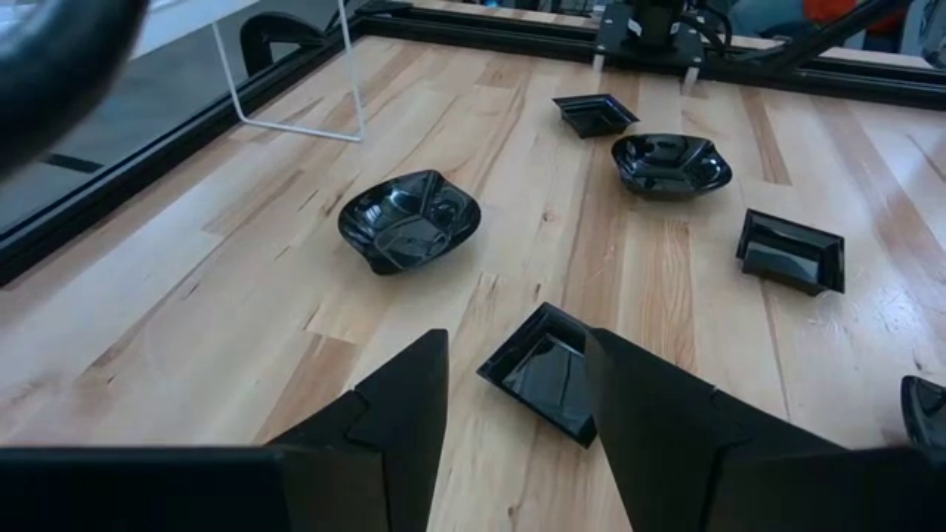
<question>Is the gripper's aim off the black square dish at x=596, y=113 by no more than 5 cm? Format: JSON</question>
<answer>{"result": false}</answer>
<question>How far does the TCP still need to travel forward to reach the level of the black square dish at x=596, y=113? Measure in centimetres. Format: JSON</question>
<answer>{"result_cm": 38.2}</answer>
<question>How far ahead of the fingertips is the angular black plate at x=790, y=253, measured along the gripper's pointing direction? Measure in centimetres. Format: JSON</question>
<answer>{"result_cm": 20.7}</answer>
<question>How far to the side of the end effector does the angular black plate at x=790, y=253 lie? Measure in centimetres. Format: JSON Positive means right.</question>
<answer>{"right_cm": 20.0}</answer>
